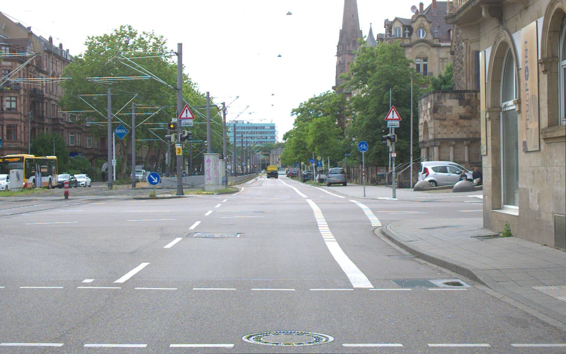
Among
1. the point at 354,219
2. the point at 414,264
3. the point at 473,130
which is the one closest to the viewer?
the point at 414,264

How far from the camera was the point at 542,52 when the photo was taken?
1745 cm

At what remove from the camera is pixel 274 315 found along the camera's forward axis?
33.1 feet

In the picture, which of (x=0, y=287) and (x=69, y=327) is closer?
(x=69, y=327)

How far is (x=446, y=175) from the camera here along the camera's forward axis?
64.0m

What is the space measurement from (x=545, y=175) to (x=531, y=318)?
26.3ft

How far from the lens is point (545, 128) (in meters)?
17.3

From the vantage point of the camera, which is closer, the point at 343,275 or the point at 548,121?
the point at 343,275

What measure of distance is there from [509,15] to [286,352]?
43.8 feet

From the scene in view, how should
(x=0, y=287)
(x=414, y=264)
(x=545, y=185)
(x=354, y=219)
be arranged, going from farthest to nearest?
1. (x=354, y=219)
2. (x=545, y=185)
3. (x=414, y=264)
4. (x=0, y=287)

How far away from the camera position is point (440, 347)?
27.2 ft

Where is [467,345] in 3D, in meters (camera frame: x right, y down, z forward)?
(1.56, 1.42, 8.44)

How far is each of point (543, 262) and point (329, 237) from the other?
836 cm

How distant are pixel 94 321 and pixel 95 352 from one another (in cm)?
155

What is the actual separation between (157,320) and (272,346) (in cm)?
175

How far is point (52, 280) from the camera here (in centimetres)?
1324

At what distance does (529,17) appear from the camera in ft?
60.1

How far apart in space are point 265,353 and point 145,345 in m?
1.05

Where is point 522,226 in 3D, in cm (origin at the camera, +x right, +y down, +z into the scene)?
(457, 99, 1912)

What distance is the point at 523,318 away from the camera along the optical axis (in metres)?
9.89

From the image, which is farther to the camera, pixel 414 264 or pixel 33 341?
pixel 414 264

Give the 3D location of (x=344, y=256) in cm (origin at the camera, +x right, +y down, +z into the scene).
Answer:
(112, 145, 1782)

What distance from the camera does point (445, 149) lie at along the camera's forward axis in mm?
72050
